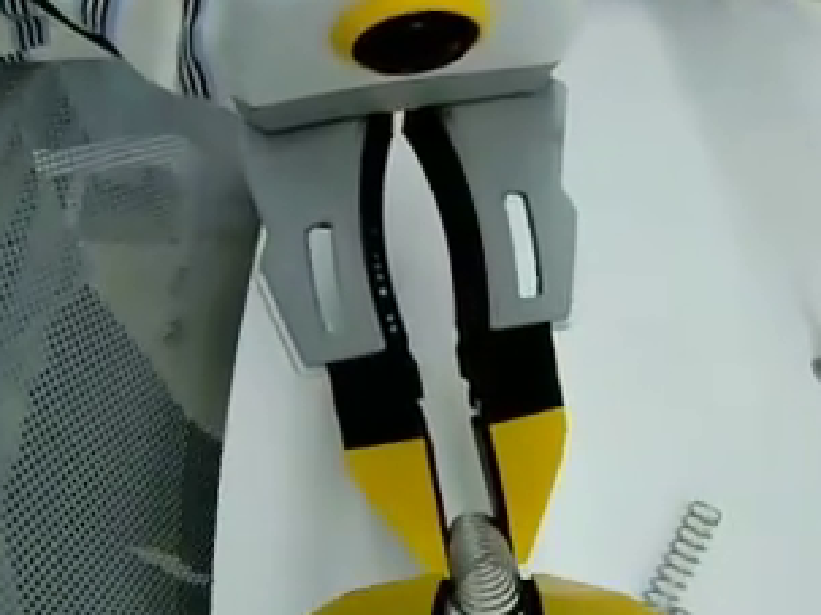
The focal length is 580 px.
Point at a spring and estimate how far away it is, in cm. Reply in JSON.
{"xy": [480, 551], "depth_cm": 12.8}
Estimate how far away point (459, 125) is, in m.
0.135
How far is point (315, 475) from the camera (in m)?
0.240
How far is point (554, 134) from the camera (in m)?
0.139
